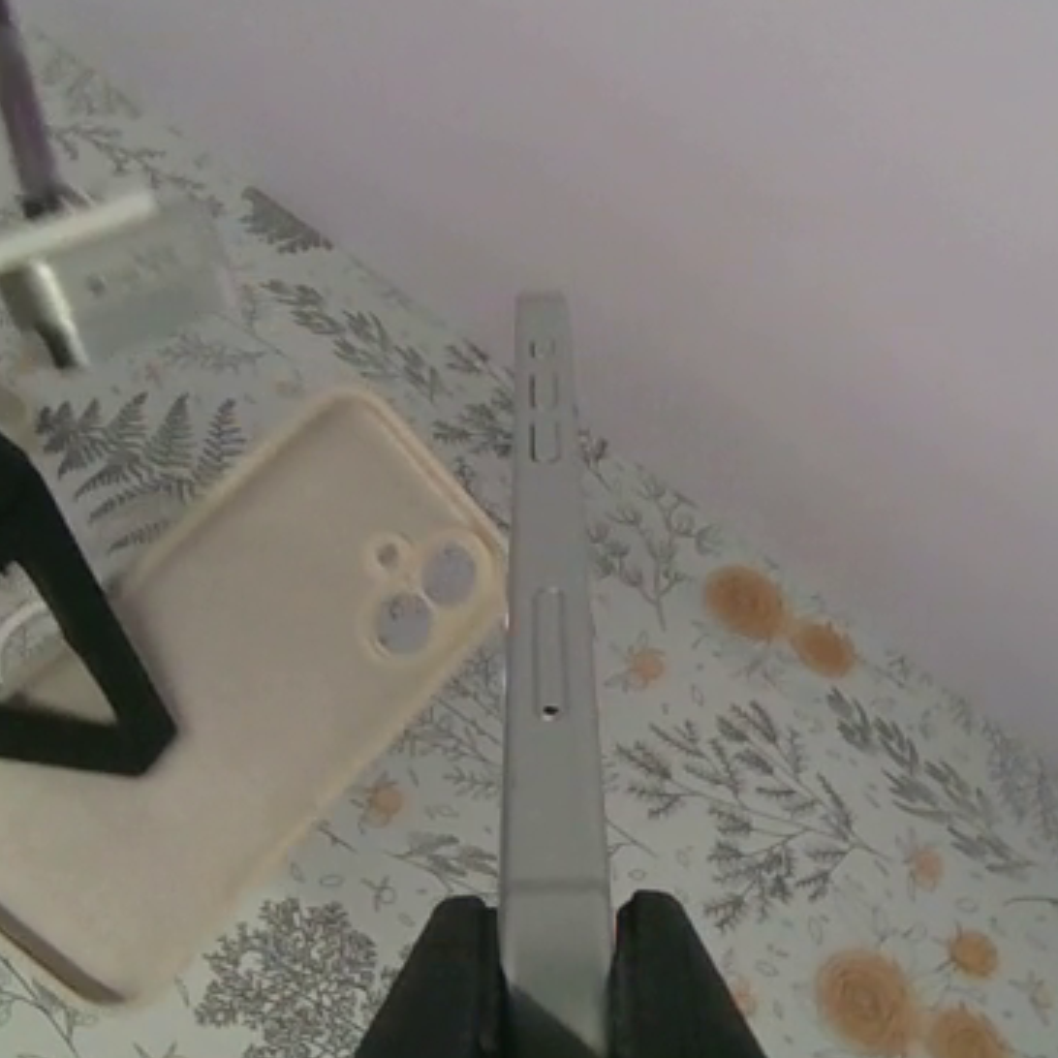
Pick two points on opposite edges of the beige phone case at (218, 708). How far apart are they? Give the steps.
Real size ≈ 7.2 cm
Endpoints: (117, 600), (318, 814)
Size in the image = √((318 − 117)² + (814 − 600)²) = 294 px
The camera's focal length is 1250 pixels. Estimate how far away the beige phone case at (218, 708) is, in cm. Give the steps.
Distance from the camera = focal length × real size / size in the image = 1250 × 7.2 / 294 = 30.6 cm
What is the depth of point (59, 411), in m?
0.529
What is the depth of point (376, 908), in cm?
43.0
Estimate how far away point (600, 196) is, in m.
0.540
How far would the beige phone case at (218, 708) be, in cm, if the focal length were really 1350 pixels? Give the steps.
Distance from the camera = focal length × real size / size in the image = 1350 × 7.2 / 294 = 33.1 cm
